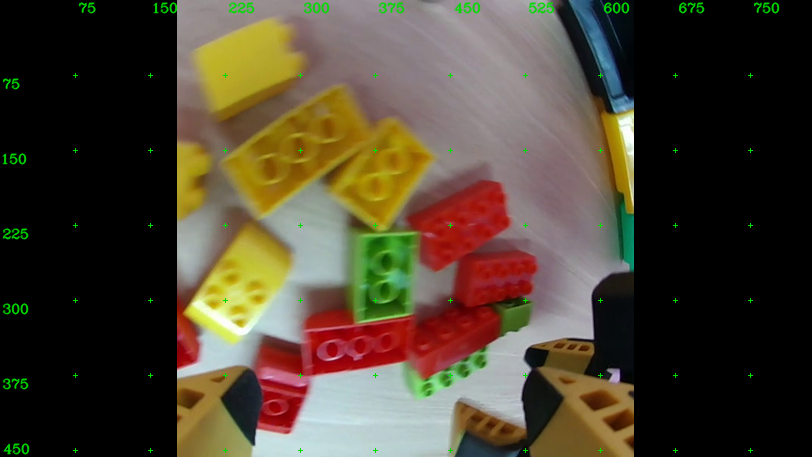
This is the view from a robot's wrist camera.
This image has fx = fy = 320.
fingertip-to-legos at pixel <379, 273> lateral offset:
Left: 0.7 centimeters
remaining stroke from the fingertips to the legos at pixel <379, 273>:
7.6 centimeters
